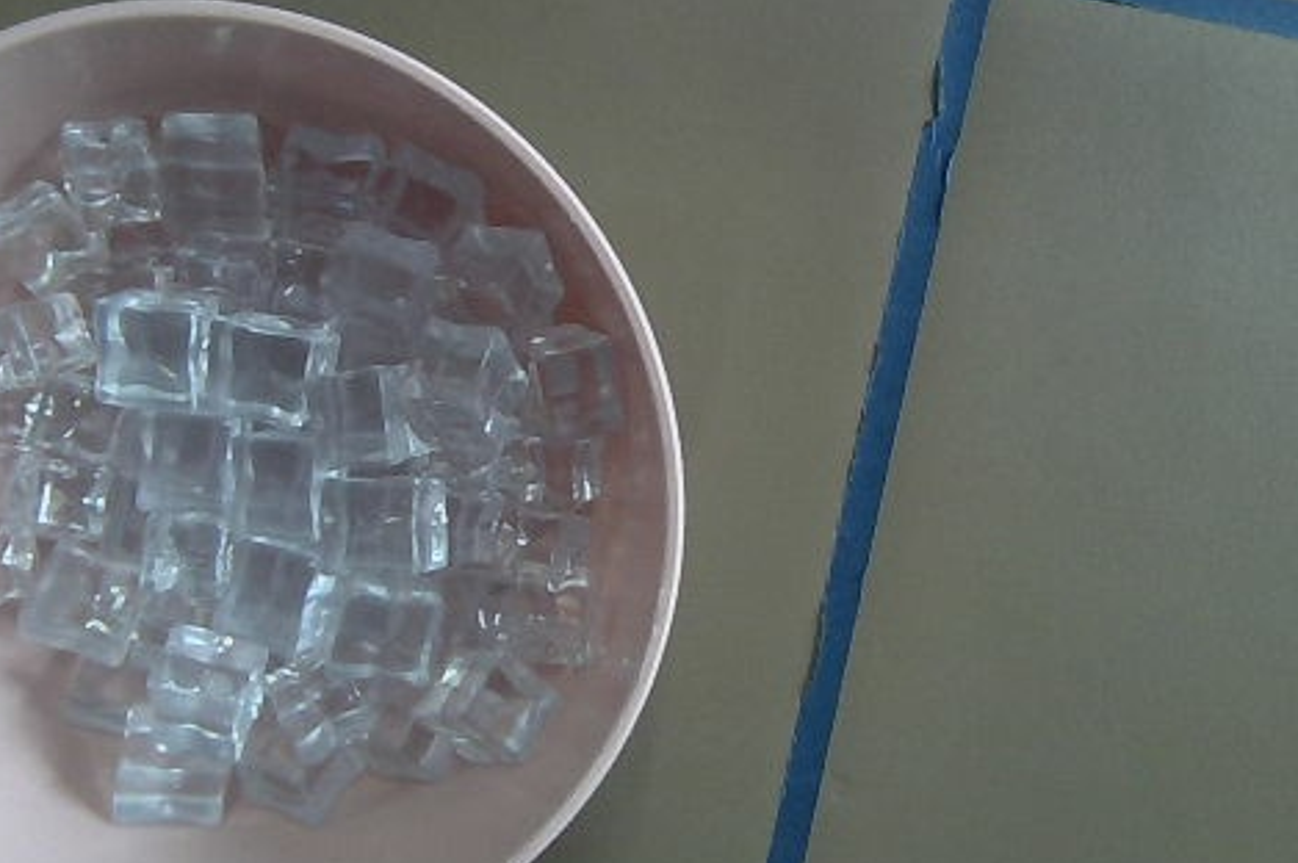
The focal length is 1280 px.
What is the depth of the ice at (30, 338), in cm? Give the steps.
True span ≈ 1.9 cm
Opposite edges: (18, 301), (43, 377)
Span in the image = √((43 − 18)² + (377 − 301)²) = 80 px
Distance = focal length × true span ÷ span in the image = 1280 × 1.9 ÷ 80 = 30.4 cm
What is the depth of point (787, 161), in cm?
34.5
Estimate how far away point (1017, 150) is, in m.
0.343
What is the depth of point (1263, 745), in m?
0.352
